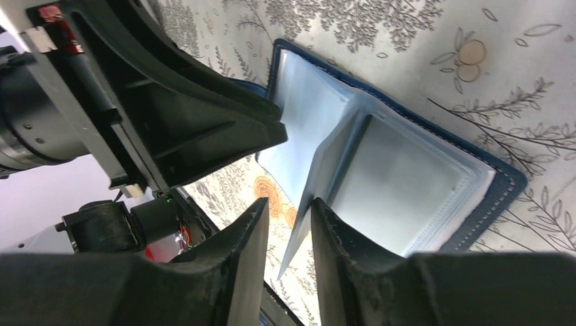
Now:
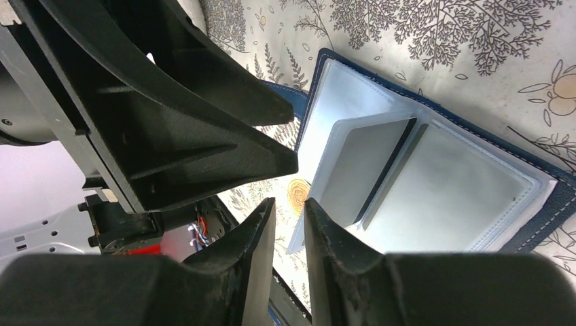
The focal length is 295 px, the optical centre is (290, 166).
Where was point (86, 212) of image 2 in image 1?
[64, 232]
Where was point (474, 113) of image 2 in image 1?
[398, 89]
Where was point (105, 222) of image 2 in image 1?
[85, 240]
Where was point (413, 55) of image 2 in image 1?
[339, 40]
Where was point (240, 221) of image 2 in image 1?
[218, 226]
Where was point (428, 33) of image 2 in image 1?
[349, 17]
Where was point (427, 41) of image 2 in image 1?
[349, 25]
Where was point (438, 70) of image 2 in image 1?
[362, 51]
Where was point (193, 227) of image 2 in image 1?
[180, 238]
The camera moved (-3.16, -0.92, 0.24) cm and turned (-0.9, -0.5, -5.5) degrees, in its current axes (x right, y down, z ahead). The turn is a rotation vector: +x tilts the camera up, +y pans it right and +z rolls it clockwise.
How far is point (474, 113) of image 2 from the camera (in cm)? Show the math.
Match in image 1: (398, 89)
Lens distortion: small
Corrected for the turn = (398, 89) rotated by (0.9, 0.5, 5.5) degrees = (409, 95)
Parallax in x = 409 − 474 = -65 px
Pixels from centre = 409 − 290 = 119 px
Depth = (focal length × move right − pixels from centre × move ahead) ÷ parallax = (295 × (-3.16) − 119 × 0.24) ÷ (-65) = (-932.2 − 28.56) ÷ (-65) = -960.76 ÷ (-65) = 14.8 cm
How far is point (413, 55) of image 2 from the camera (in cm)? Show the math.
Match in image 1: (339, 40)
Lens distortion: small
Corrected for the turn = (339, 40) rotated by (0.9, 0.5, 5.5) degrees = (354, 40)
Parallax in x = 354 − 413 = -59 px
Pixels from centre = 354 − 290 = 64 px
Depth = (focal length × move right − pixels from centre × move ahead) ÷ parallax = (295 × (-3.16) − 64 × 0.24) ÷ (-59) = (-932.2 − 15.36) ÷ (-59) = -947.56 ÷ (-59) = 16.1 cm
